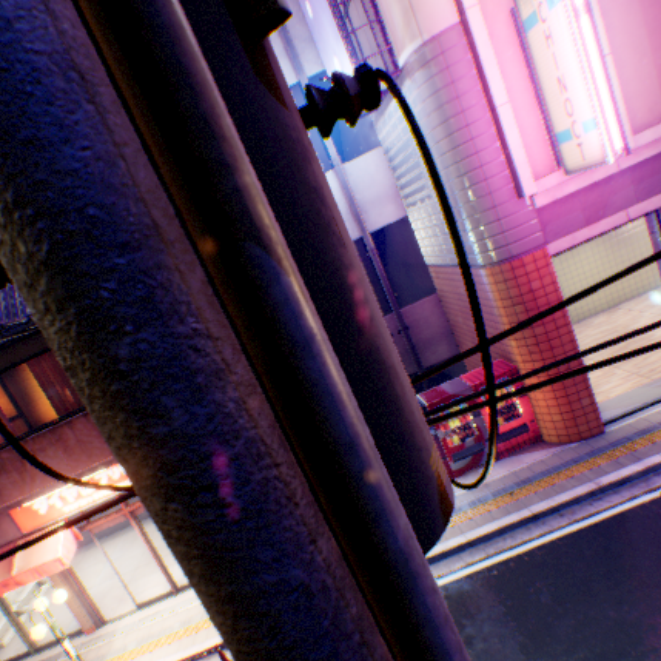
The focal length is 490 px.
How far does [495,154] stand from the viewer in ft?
34.0

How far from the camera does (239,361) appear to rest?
1.99 feet

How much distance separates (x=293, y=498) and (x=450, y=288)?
553 inches

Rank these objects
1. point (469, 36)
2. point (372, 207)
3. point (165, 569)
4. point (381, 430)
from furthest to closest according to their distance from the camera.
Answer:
point (372, 207) > point (165, 569) > point (469, 36) > point (381, 430)

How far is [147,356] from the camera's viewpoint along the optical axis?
522mm

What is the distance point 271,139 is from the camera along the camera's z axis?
117cm

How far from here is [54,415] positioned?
1132 cm

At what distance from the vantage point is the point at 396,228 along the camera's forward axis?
56.9 feet

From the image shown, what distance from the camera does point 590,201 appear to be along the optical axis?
1073 cm

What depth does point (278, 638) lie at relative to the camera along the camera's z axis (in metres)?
0.58

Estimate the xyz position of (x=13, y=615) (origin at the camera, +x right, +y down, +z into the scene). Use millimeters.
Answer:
(-8179, 7342, 11558)

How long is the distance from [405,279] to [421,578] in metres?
18.8

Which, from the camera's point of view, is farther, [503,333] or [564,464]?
[564,464]

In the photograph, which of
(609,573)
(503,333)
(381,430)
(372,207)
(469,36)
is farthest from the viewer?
(372,207)

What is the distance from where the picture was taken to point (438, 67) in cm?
1023

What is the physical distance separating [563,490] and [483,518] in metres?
1.68

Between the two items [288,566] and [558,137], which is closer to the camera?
[288,566]

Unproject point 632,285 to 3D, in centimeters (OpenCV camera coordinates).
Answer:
(1096, -151, 1896)

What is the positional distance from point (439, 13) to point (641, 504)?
9844 millimetres

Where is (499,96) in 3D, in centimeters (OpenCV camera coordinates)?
(313, -432, 994)

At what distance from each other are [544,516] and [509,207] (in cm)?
627

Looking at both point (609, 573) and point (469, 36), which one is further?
point (469, 36)

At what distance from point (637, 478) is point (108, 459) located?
10558mm
